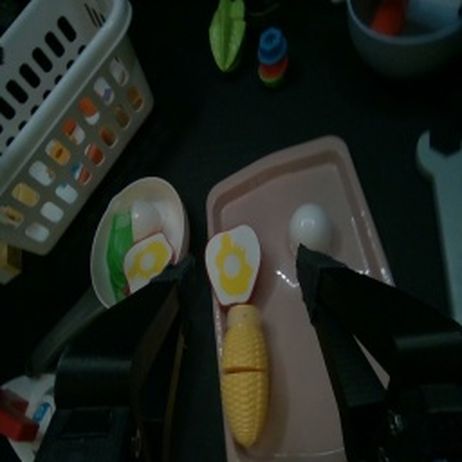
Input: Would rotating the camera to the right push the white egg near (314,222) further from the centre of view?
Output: no
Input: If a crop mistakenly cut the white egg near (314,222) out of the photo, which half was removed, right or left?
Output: right
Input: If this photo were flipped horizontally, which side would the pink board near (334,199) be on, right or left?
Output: left
